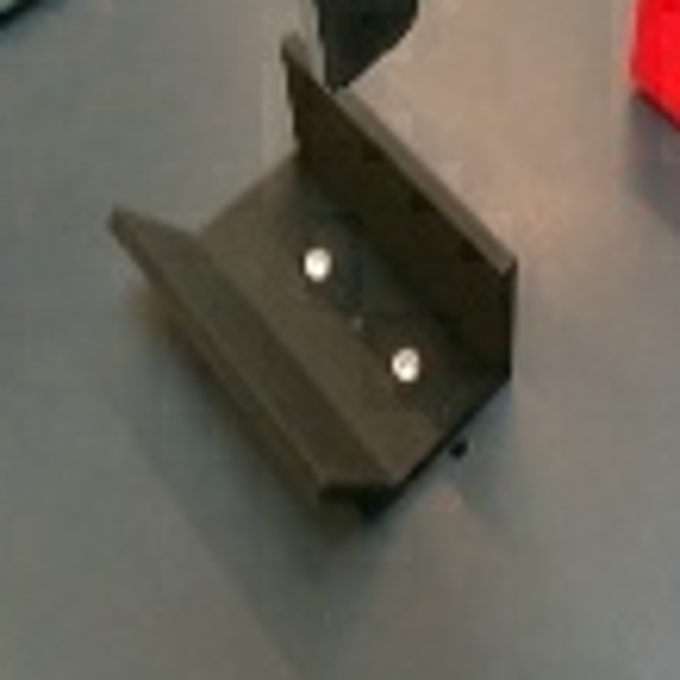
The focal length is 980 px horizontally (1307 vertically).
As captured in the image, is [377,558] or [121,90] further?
[121,90]

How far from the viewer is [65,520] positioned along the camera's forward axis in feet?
1.148

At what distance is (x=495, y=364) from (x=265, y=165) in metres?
0.129

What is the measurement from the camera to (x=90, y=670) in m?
0.323

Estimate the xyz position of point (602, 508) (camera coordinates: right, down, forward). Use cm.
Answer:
(9.0, 4.3, 32.4)

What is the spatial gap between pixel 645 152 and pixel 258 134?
0.537ft

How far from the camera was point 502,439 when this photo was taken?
0.341 metres

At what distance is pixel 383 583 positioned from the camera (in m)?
0.322

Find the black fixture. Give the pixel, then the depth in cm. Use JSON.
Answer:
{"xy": [327, 296], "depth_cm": 37.4}

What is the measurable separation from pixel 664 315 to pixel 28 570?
23.6 centimetres

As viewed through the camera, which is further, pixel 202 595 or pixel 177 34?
pixel 177 34

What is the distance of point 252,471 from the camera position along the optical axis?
0.349m

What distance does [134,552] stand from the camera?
1.117 ft

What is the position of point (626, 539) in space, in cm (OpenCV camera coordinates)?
(9.7, 5.1, 31.7)

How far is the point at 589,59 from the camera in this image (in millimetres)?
428

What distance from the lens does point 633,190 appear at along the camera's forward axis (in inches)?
15.30

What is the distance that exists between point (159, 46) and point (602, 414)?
0.796ft

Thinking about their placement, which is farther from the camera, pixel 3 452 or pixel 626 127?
pixel 626 127
